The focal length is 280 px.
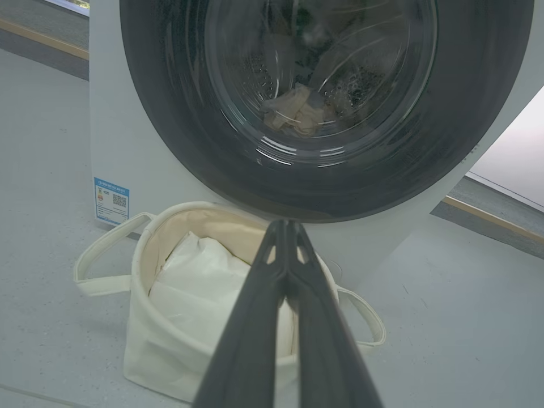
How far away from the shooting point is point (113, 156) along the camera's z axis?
1.776 ft

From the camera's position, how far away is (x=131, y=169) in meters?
0.550

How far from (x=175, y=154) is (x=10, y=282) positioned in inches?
16.38

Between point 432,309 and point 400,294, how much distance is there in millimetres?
105

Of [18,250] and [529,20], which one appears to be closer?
[529,20]

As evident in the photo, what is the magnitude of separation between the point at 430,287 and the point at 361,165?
638 mm

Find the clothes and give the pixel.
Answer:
(294, 113)

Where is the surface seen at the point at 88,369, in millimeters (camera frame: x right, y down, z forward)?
(-303, 274, 477)

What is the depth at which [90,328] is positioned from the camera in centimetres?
52.5

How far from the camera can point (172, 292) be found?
20.18 inches

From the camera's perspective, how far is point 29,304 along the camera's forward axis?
0.531 meters

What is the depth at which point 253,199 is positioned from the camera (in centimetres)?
49.1

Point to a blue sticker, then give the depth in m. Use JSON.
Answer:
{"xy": [111, 201], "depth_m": 0.615}

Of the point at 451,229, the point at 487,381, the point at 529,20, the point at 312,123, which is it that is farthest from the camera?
the point at 451,229

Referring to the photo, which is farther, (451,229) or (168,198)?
(451,229)

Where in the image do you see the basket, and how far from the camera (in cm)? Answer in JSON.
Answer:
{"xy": [158, 363], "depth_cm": 40.9}

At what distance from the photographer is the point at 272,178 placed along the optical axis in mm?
479

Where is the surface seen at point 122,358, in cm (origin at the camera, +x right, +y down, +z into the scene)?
(-26.0, 27.0, 50.3)

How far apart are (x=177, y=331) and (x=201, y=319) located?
127 mm

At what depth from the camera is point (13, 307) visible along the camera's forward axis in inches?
20.35
